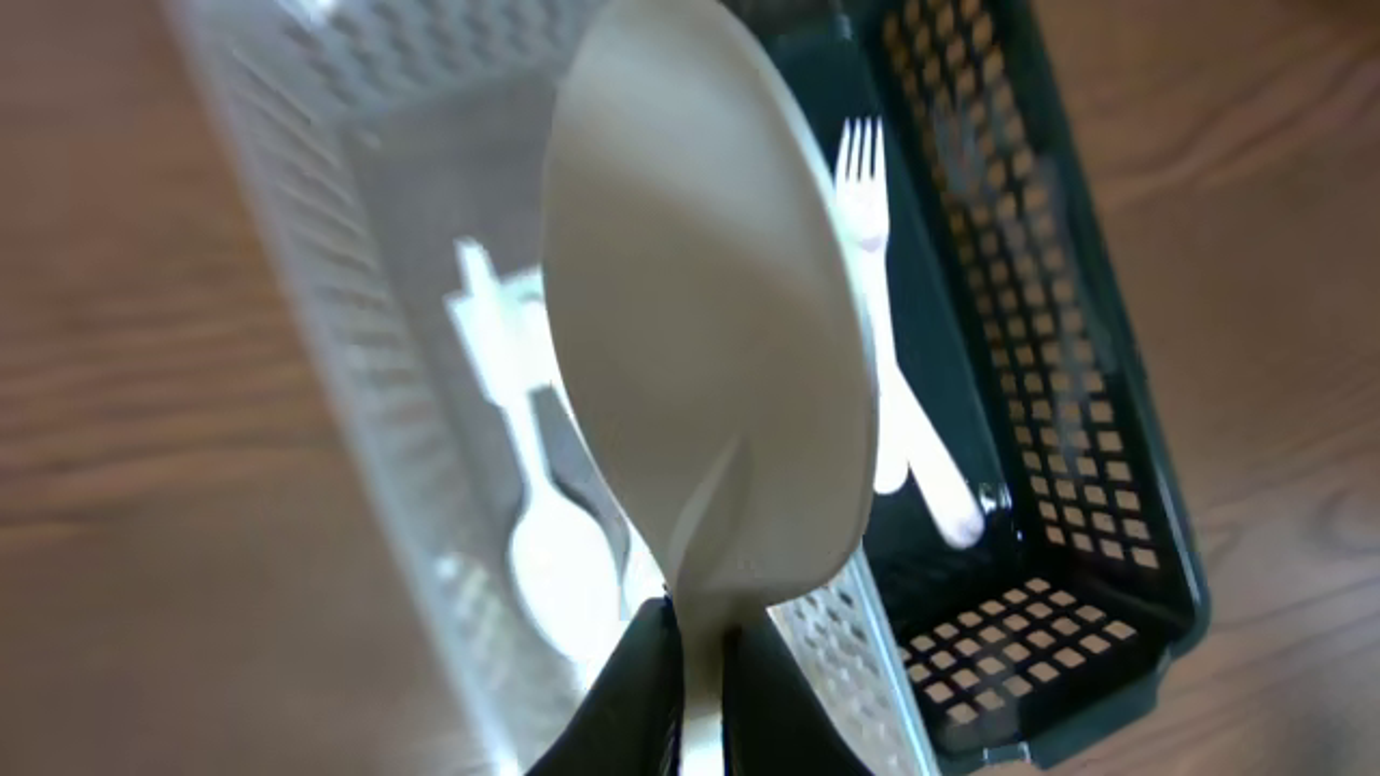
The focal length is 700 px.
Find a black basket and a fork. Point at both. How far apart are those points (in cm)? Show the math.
Black basket: at (1046, 621), depth ≈ 28.7 cm
Fork: at (913, 449), depth ≈ 31.0 cm
Difference across the image ≈ 8.5 cm
Depth difference = 31.0 − 28.7 = 2.3 cm
Total distance = √(difference across the image² + depth difference²) = √(8.5² + 2.3²) = 8.8 cm
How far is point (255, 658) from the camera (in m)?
0.27
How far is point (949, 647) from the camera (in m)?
0.29
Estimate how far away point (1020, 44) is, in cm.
23.8
